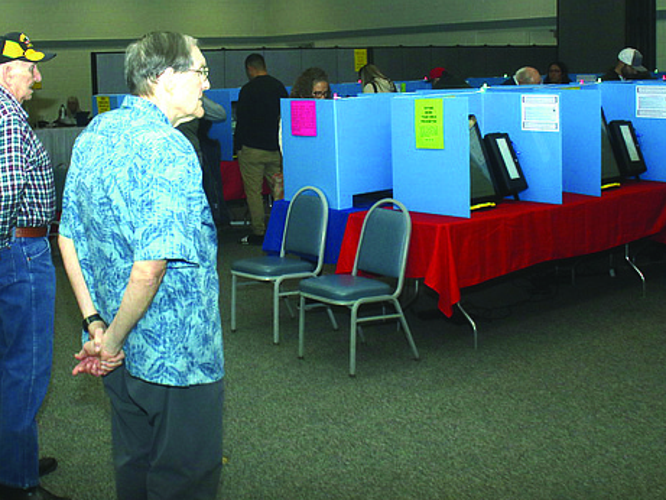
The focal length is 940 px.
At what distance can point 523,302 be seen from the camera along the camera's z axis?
5361 mm

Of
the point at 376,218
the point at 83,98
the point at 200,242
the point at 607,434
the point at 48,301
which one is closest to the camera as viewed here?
the point at 200,242

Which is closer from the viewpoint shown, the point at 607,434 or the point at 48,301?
the point at 48,301

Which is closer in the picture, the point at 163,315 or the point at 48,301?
the point at 163,315

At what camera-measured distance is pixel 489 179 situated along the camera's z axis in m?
4.70

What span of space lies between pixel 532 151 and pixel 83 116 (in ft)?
26.3

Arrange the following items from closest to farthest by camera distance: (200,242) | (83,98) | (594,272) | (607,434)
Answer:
(200,242), (607,434), (594,272), (83,98)

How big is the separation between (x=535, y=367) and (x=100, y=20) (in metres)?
13.0

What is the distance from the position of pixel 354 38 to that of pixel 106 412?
44.1ft

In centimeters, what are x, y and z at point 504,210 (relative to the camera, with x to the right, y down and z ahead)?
(84, -19, 462)

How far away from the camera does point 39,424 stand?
140 inches

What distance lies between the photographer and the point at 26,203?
8.62 feet

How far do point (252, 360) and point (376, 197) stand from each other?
113cm

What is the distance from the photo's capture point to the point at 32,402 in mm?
2705

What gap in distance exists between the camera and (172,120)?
193 centimetres

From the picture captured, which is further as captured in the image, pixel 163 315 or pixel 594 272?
pixel 594 272

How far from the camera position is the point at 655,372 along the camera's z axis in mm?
4084

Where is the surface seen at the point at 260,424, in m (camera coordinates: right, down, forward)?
(-0.27, 0.66, 3.56)

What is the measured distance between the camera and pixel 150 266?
1780 mm

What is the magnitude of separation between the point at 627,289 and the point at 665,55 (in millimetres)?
7471

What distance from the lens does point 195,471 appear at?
6.40 ft

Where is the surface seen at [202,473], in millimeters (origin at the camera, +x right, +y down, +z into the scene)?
(-274, 470, 1966)

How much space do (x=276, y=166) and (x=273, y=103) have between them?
0.52 meters
